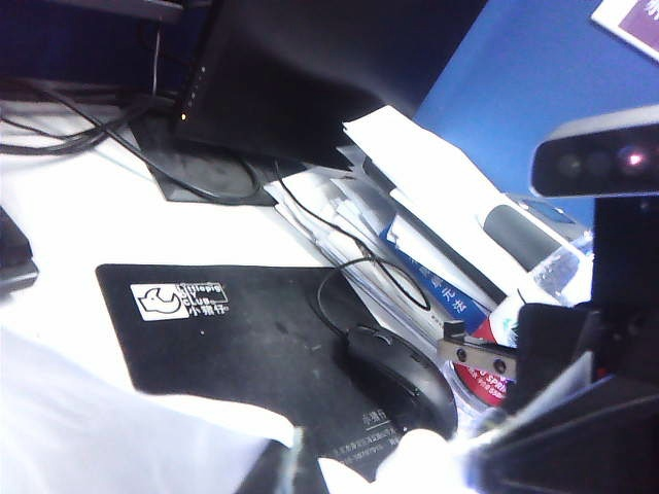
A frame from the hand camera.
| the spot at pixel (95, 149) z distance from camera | 17.4 in. |
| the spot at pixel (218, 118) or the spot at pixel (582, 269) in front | The spot at pixel (582, 269). |
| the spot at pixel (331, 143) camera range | 23.3 in. |
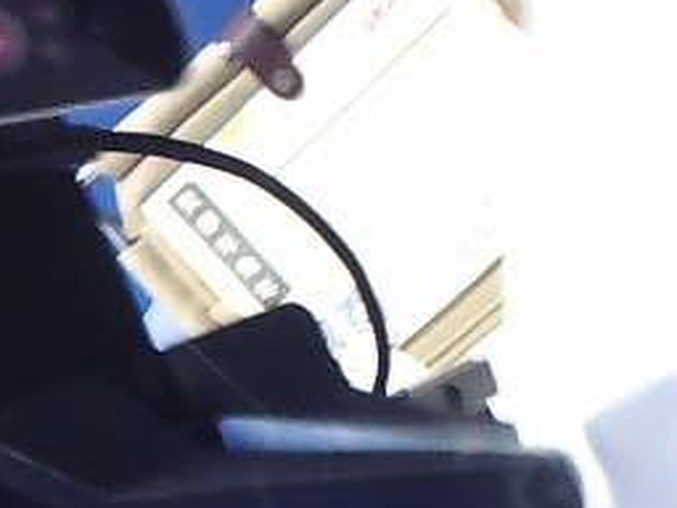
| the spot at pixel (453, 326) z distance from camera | 19.2 in. |
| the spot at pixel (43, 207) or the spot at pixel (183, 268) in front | The spot at pixel (43, 207). |
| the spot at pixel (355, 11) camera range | 18.7 in. |
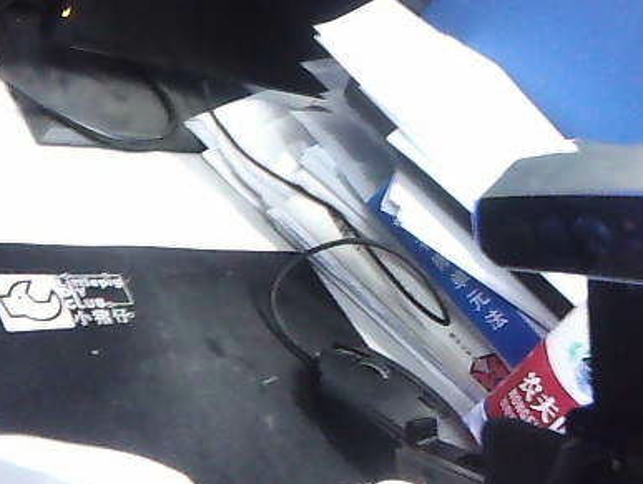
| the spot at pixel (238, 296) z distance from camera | 17.2 in. |
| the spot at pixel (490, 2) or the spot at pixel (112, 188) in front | The spot at pixel (112, 188). |
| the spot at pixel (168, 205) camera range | 18.4 in. |
